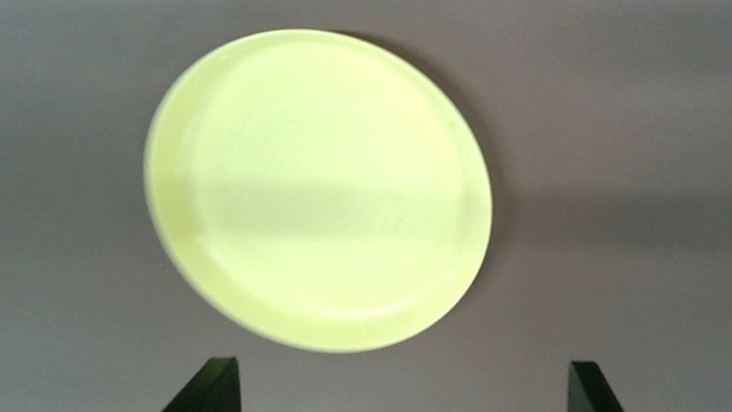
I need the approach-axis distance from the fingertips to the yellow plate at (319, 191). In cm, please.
14.7
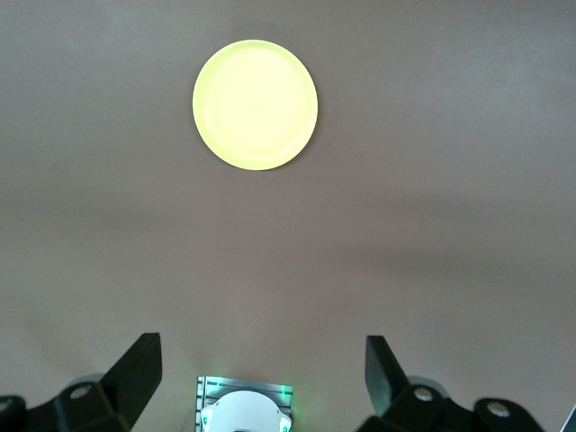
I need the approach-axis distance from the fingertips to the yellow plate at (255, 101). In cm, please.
38.4
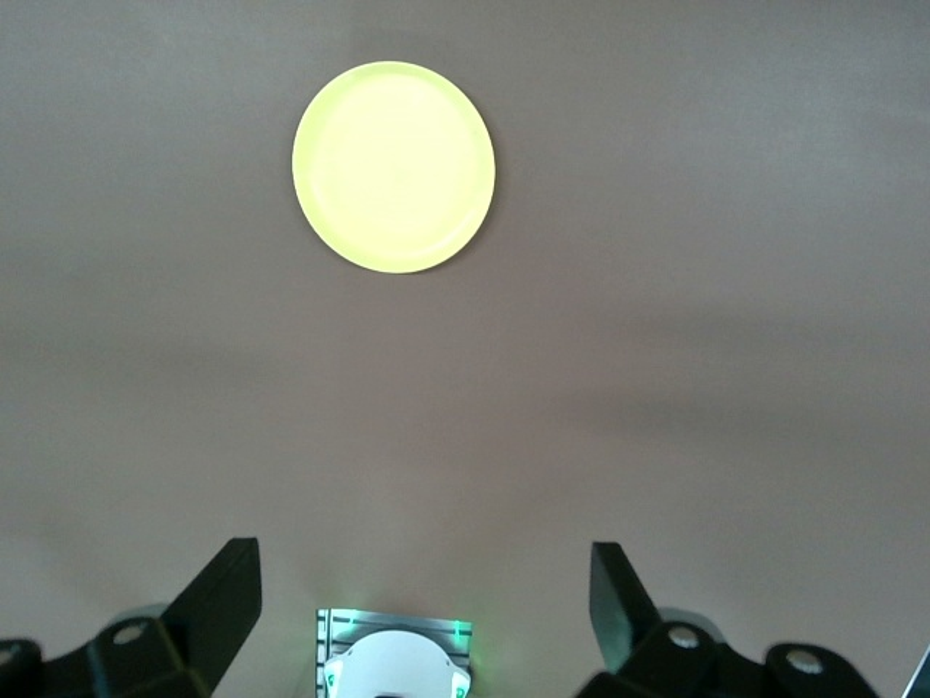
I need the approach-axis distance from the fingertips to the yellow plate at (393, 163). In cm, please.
38.3
